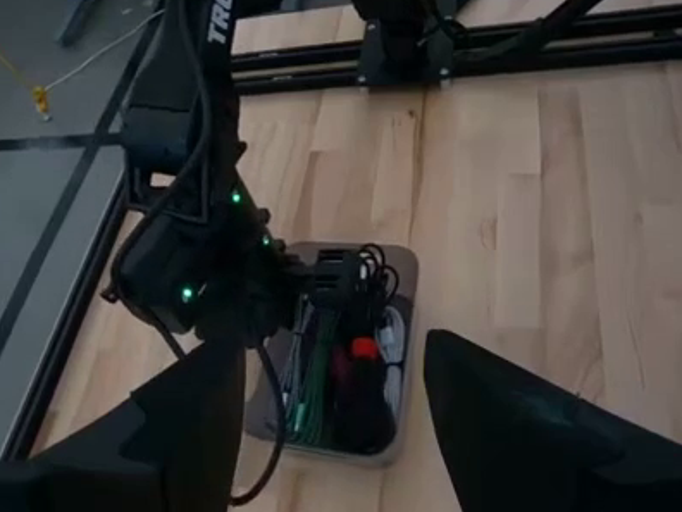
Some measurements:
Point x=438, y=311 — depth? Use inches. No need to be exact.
23 in
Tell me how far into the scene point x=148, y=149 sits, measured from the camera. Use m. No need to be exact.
0.37 m
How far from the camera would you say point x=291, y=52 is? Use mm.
835 mm
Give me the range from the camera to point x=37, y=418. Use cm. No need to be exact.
60 cm
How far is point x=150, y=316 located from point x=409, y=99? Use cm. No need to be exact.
50 cm
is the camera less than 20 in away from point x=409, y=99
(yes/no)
no
